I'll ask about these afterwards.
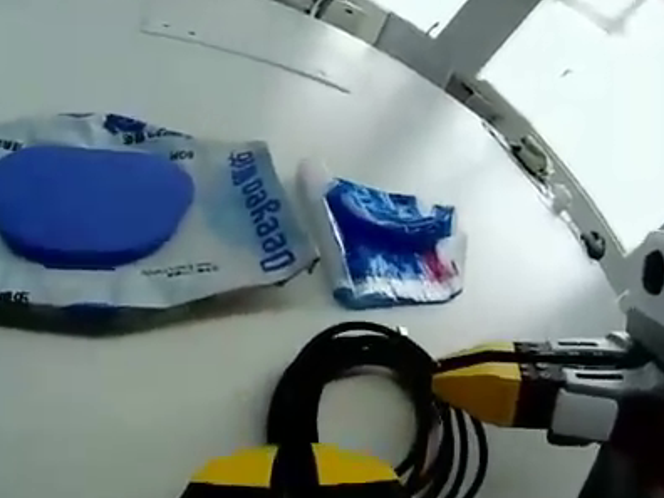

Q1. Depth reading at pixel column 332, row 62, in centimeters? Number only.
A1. 55.4

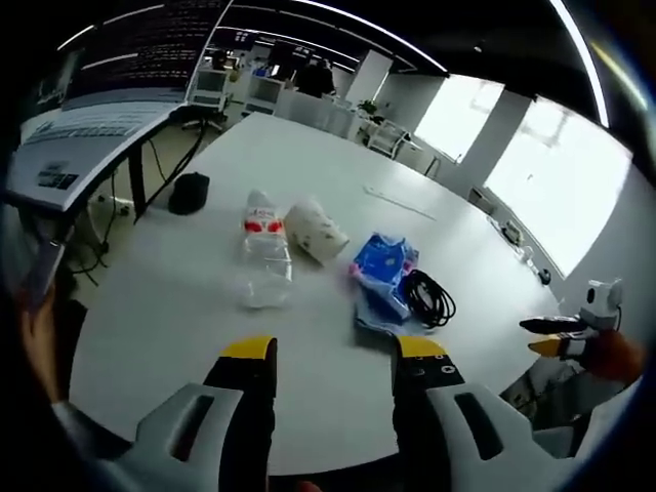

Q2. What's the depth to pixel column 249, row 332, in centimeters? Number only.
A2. 19.6

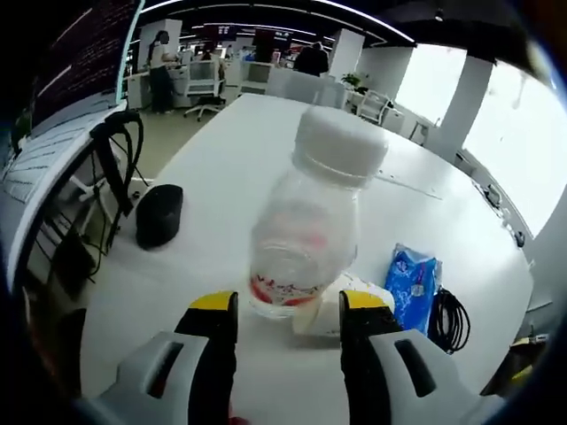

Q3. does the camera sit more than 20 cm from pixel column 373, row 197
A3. Yes.

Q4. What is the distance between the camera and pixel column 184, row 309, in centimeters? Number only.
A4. 14.4

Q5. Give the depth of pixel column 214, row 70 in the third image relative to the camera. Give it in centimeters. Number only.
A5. 182.1

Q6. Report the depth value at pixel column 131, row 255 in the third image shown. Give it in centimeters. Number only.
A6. 16.0

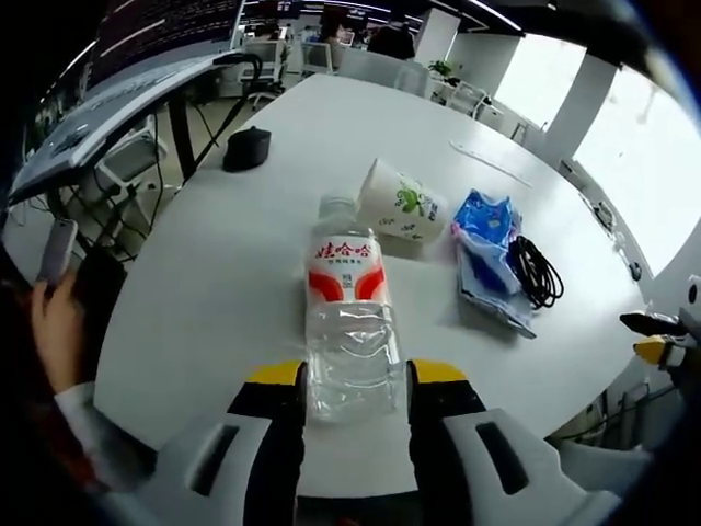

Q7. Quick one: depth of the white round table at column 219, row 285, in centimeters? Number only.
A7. 16.4

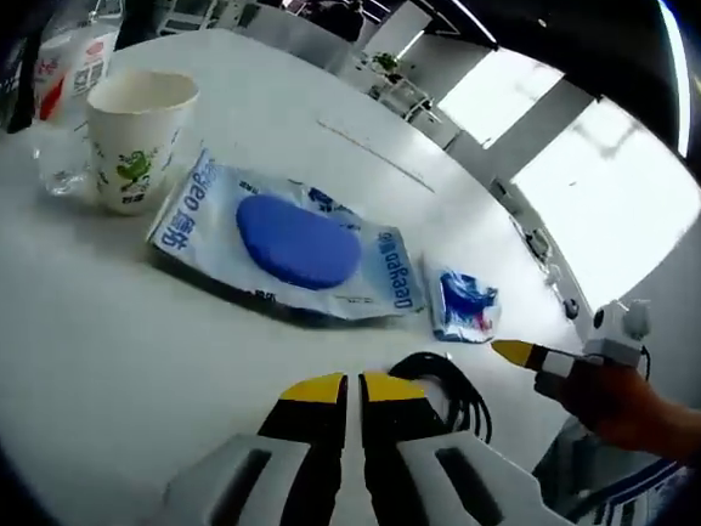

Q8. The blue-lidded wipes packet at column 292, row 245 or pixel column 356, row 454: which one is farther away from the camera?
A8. blue-lidded wipes packet at column 292, row 245

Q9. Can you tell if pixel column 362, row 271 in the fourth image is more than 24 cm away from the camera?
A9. No.

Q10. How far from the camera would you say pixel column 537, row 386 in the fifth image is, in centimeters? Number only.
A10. 19.4

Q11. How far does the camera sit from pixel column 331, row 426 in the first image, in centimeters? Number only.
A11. 14.2

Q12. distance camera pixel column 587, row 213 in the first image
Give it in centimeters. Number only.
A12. 182.9

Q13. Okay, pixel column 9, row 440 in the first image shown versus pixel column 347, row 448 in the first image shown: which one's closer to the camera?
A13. pixel column 9, row 440 in the first image shown

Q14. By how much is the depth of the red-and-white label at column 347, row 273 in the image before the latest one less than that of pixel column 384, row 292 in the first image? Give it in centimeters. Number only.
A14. 8.1

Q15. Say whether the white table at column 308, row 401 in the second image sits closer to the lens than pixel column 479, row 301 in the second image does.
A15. Yes.

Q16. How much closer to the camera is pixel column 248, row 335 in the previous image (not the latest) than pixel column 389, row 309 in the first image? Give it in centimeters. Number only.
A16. 6.8

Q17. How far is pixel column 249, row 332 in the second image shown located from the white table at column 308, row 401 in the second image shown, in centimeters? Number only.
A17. 9.1

